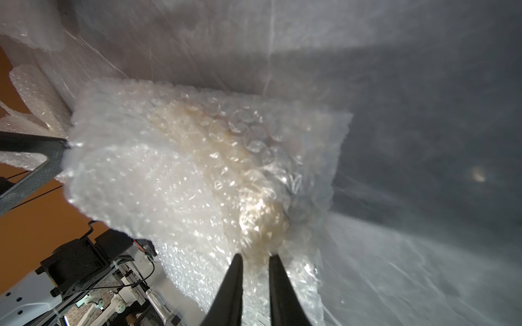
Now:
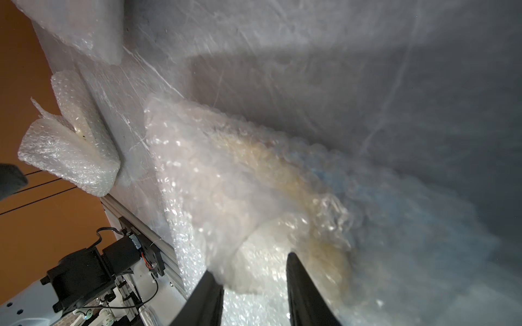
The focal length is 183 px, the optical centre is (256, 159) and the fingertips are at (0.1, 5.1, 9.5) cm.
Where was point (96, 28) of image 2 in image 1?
[25, 14]
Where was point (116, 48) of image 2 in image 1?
[55, 34]
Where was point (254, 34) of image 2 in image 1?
[163, 3]
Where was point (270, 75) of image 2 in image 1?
[185, 42]
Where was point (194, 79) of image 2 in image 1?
[130, 56]
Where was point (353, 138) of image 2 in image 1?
[255, 92]
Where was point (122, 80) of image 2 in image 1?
[76, 68]
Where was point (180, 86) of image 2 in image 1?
[121, 66]
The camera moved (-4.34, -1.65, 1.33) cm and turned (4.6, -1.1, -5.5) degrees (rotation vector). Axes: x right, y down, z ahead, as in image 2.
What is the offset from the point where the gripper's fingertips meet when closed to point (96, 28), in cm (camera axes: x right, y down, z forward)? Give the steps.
Same point in image 1: (25, 14)
Lens distortion: small, but non-square pixels can throw off triangulation
Depth by eye ≈ 14.1 cm
Right of the camera ≈ -12.3 cm
Down from the camera ≈ -9.4 cm
Offset = (right, down, depth) − fingertips = (-12.3, -9.4, 14.1) − (0.1, 5.1, 9.5) = (-12.4, -14.5, 4.6) cm
Between the fingers? no
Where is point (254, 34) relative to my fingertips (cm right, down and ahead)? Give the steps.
Same point in image 1: (163, 3)
Lens distortion: small
With the camera's turn undone = (163, 3) rotated by (-4.6, 1.1, 5.5) degrees = (187, 21)
Disparity in x = 187 − 254 = -67 px
Pixels from centre = 187 − 256 = -69 px
Depth = (focal length × move right − pixels from centre × move ahead) / disparity = (183 × (-4.34) − (-69) × 1.33) / (-67) = (-794.22 − (-91.77)) / (-67) = -702.45 / (-67) = 10.5 cm
Right of the camera ≈ -0.1 cm
Down from the camera ≈ -6.7 cm
Offset = (right, down, depth) − fingertips = (-0.1, -6.7, 10.5) − (0.1, 5.1, 9.5) = (-0.2, -11.8, 1.0) cm
Between the fingers? no
